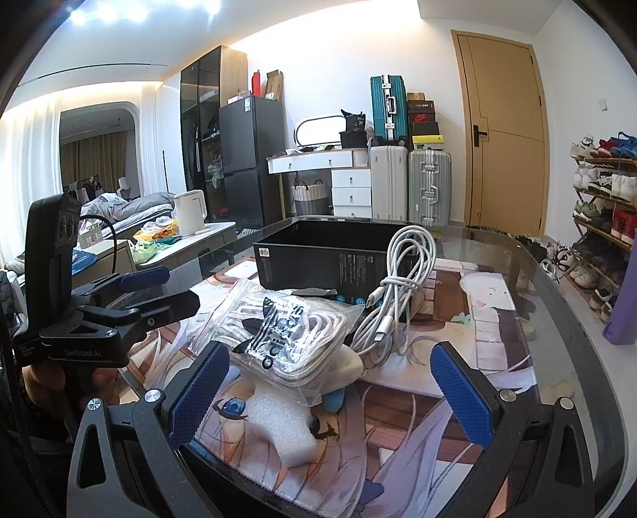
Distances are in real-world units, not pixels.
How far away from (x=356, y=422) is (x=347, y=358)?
0.152 ft

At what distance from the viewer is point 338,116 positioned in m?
2.040

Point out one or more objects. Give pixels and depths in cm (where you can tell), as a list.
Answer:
- coiled white cable [398,287]
- clear zip bag [287,339]
- printed picture mat [498,327]: 21.4 cm

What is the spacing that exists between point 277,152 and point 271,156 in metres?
0.112

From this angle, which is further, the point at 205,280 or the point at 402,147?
the point at 402,147

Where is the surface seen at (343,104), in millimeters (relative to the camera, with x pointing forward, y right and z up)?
(2028, 132, 1730)

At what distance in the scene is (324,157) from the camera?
6.325 feet

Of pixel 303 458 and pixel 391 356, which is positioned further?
pixel 391 356

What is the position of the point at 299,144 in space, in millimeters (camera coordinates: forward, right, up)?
(2295, -318, 1382)

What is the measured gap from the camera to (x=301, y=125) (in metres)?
2.218

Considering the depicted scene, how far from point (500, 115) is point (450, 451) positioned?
264.4 centimetres

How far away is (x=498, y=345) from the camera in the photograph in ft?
0.623

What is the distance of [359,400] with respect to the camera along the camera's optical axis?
0.525ft

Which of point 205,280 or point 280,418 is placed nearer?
point 280,418

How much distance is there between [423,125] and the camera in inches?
63.69

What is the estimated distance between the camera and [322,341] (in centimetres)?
13.4

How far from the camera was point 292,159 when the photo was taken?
6.678 feet

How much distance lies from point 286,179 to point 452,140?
1722 millimetres
